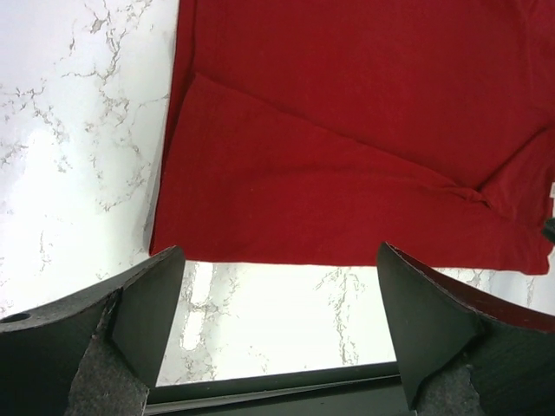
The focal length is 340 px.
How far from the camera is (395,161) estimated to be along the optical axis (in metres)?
0.372

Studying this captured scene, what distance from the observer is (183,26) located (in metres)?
0.255

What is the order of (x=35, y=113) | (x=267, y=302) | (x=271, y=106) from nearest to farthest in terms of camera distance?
(x=35, y=113)
(x=271, y=106)
(x=267, y=302)

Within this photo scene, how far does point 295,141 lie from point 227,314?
0.171 m

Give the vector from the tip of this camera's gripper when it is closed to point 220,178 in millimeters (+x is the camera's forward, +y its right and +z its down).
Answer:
(137, -50, -45)

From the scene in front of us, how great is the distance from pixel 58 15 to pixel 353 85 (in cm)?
24.6

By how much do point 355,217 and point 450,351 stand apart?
0.927 feet

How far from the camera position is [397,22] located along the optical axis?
0.350 meters

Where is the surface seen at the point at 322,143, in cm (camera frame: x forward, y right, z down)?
(32.7, 3.8, -6.3)

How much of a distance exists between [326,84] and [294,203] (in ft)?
0.382

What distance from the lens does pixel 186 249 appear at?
0.922 ft

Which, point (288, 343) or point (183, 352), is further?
point (288, 343)

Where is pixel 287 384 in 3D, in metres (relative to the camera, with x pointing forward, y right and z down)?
(0.364, 0.005, 0.188)

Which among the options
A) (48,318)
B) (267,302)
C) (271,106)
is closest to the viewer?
(48,318)

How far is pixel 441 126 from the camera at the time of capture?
15.96 inches

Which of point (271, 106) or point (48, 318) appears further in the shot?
point (271, 106)

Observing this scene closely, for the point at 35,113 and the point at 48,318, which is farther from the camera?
the point at 35,113

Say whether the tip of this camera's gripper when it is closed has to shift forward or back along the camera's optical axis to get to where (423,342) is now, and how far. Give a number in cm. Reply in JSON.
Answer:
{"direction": "back", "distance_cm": 5.0}

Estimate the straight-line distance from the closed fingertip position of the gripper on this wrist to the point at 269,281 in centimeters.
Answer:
18.8

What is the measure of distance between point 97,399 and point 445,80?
0.441 metres

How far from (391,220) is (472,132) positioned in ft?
0.556

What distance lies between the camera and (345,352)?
1.294ft

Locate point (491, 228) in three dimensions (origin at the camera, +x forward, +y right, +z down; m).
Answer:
(0.479, 0.297, 0.027)

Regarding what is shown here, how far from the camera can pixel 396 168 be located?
0.376 m

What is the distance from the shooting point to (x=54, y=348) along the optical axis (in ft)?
0.211

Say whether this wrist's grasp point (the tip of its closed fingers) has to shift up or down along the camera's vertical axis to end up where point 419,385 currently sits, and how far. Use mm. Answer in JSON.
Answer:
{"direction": "down", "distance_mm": 35}

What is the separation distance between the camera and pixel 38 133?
0.740ft
